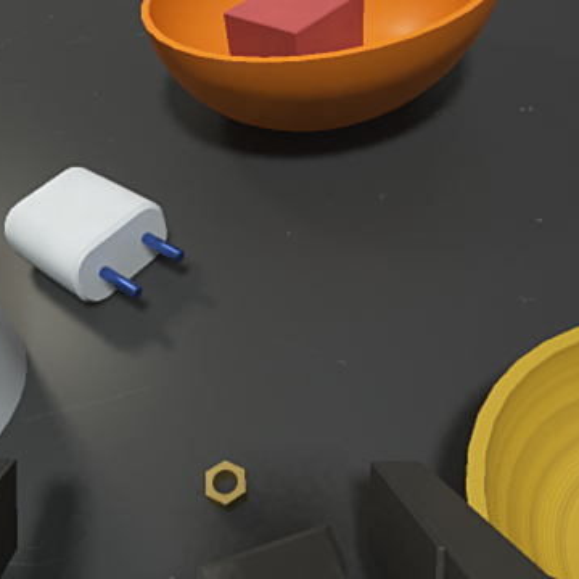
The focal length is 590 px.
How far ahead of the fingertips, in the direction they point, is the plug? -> Something like 3.0 inches.
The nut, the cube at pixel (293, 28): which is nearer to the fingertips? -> The closer one is the nut.
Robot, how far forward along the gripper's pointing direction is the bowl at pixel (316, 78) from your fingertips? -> Still 3.3 inches.
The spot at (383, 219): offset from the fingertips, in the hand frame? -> That's 2.5 inches right, 2.3 inches up and 3.6 inches forward.
